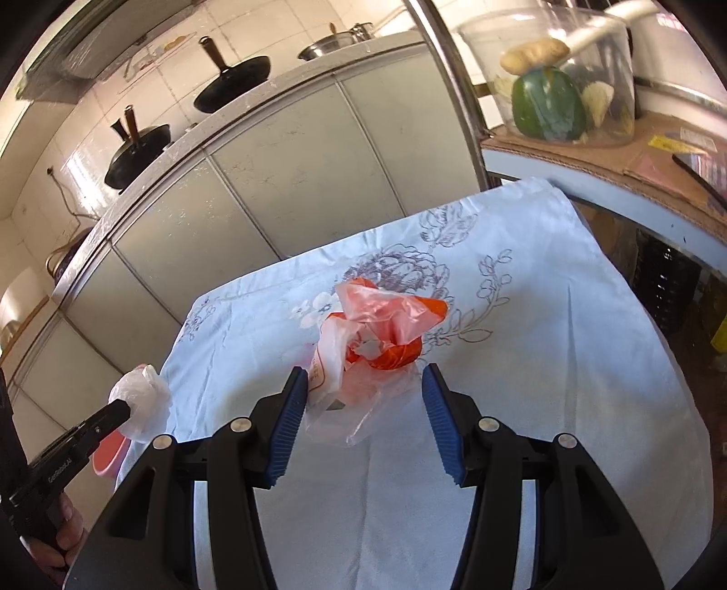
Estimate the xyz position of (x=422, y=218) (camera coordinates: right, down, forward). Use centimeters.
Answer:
(5.9, -8.2, 27.2)

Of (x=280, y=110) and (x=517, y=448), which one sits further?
(x=280, y=110)

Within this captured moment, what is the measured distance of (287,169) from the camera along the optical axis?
2.204ft

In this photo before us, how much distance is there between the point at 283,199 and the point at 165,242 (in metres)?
0.36

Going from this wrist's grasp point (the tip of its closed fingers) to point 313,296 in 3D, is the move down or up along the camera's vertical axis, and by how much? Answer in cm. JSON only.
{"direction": "up", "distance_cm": 4.0}

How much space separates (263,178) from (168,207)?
0.28 meters

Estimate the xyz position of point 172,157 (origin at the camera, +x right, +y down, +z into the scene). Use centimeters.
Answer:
(-49.0, -36.3, 52.0)

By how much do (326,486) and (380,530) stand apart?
0.04m

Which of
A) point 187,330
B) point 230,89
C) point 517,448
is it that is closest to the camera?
point 517,448

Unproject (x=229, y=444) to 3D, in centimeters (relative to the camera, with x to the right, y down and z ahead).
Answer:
(-3.8, 4.1, 6.5)

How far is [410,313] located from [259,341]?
20.3 cm

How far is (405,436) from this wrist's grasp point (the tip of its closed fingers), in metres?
0.05

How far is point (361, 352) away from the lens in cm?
11.3

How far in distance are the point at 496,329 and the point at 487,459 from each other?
0.385 feet

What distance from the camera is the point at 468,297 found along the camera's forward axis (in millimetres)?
196

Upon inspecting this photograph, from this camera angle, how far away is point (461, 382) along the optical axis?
153 millimetres

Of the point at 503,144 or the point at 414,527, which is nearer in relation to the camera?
the point at 414,527

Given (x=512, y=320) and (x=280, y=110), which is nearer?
(x=512, y=320)

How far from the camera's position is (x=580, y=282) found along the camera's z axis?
0.14 metres

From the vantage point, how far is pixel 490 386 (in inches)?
5.59

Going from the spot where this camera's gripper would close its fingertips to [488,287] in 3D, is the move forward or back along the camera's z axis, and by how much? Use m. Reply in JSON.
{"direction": "forward", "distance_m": 0.063}

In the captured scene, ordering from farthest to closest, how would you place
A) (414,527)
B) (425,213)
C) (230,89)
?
(230,89) > (425,213) > (414,527)

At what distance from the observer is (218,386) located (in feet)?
0.81

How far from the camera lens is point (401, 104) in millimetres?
673

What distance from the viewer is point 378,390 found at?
4.62 inches

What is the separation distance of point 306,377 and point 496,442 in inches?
3.23

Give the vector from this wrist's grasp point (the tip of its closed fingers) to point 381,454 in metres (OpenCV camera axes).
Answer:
(0.008, 0.052, 0.013)
